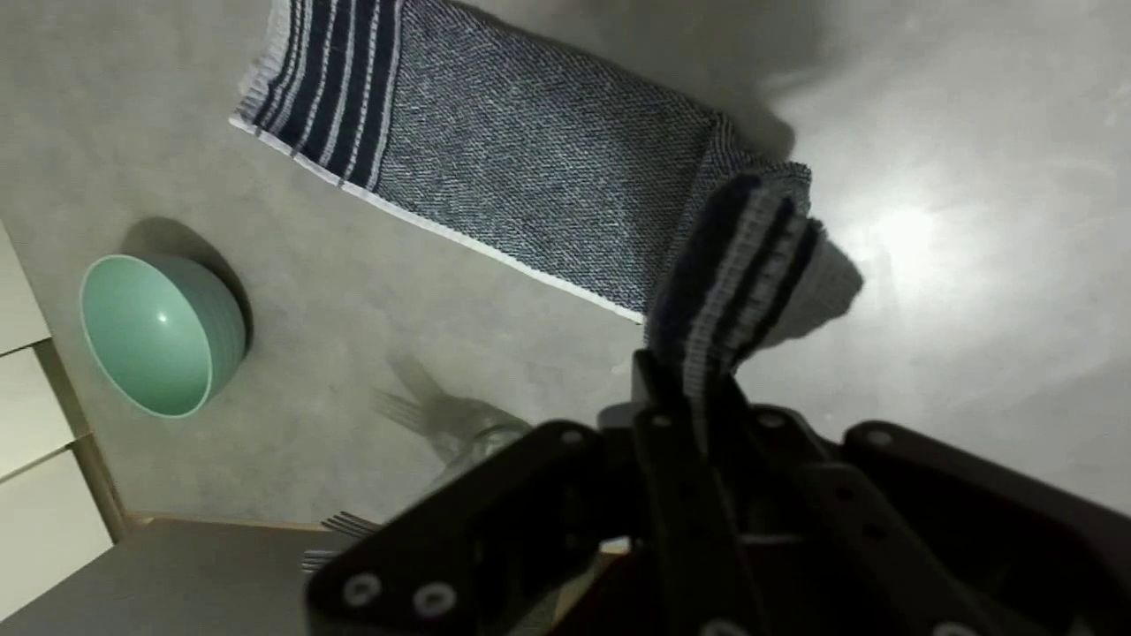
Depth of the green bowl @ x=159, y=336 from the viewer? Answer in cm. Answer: In this image, the depth of the green bowl @ x=159, y=336 is roughly 62.8 cm.
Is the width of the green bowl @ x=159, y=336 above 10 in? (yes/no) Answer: No
